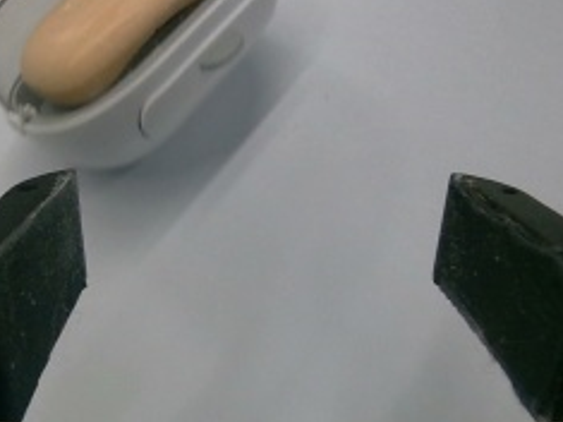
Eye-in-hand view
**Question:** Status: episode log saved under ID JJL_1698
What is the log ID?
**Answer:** The log ID is JJL_1698.

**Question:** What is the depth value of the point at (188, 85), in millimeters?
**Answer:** 192 mm or so.

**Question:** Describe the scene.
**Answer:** A wrist camera looks down at a plain, pale surface between two dark gripper fingers. In the upper left there is a white, rounded container holding a smooth, tan object. The rest of the surface looks empty.

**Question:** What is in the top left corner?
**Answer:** It is a white, rounded container with a smooth, tan object in it.

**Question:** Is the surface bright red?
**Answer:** No, the surface is a pale grey-white, not red.

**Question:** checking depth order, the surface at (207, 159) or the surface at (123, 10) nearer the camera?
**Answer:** The closer one is the surface at (123, 10).

